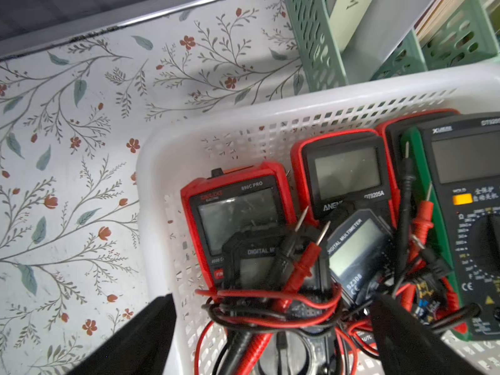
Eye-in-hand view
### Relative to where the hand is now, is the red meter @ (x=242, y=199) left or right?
Left.

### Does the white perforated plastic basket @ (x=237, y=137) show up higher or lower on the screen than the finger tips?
Higher.

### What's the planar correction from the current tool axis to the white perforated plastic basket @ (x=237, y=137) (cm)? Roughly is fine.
Left: 3 centimetres, up: 4 centimetres.

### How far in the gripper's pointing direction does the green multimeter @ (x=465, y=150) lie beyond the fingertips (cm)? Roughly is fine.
11 centimetres.

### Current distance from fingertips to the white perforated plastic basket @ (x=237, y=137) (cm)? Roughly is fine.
14 centimetres.

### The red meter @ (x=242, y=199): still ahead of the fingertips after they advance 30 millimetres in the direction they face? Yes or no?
Yes.

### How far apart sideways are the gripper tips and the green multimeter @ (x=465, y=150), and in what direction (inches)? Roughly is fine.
Right: 7 inches.

